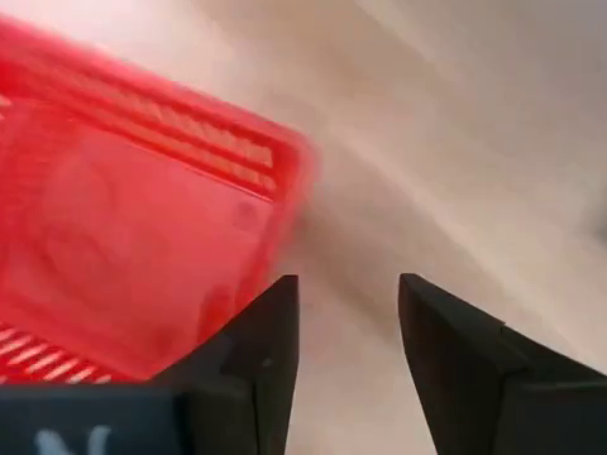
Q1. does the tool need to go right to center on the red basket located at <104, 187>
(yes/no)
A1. no

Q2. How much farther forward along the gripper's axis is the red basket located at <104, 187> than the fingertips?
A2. about 6.0 cm

